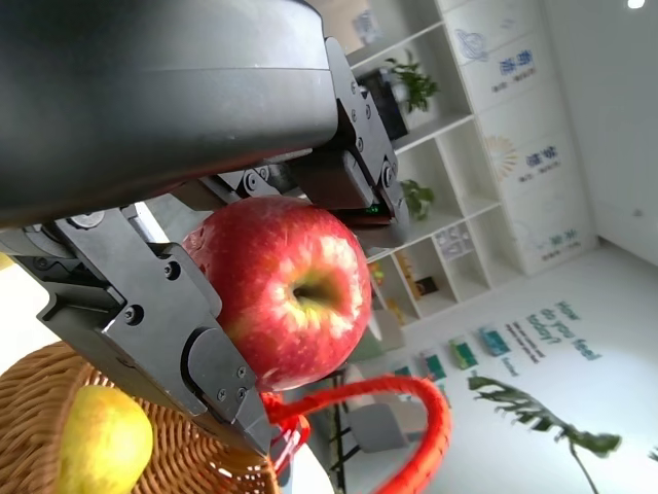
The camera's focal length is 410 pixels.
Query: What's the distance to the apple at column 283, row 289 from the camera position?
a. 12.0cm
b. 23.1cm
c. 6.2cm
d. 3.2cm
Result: a
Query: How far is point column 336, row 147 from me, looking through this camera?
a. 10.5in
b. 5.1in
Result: b
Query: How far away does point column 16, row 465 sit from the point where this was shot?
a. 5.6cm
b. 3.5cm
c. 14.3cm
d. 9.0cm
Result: c
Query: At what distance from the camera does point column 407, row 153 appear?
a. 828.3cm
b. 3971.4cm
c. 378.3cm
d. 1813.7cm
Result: c
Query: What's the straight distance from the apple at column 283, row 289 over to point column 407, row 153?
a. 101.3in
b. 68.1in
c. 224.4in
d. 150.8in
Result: d
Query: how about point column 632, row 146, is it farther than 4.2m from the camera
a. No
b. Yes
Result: a
